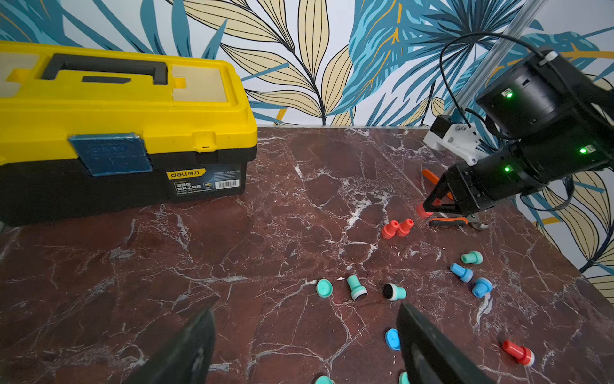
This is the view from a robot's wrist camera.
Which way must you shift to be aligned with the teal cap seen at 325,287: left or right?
Right
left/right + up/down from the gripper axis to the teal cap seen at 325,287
31mm to the right and 209mm down
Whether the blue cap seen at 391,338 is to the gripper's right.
Yep
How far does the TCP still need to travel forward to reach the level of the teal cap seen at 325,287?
191mm
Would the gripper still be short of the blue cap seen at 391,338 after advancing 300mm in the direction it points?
Nope
